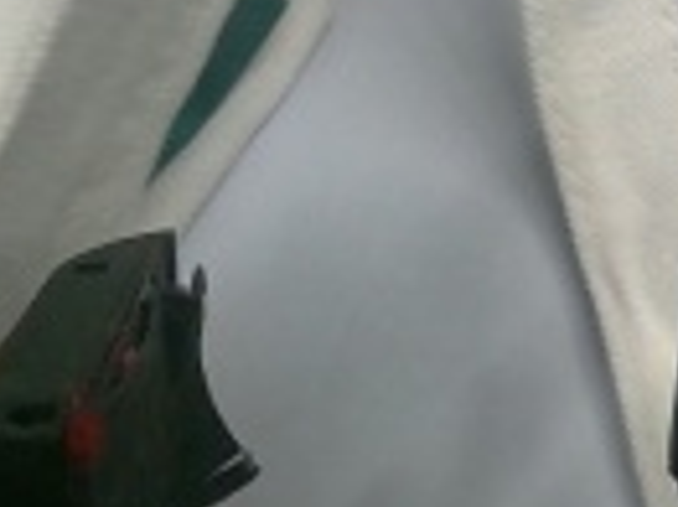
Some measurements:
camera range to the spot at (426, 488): 152 millimeters
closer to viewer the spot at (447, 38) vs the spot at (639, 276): The spot at (639, 276)
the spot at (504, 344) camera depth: 161 millimeters
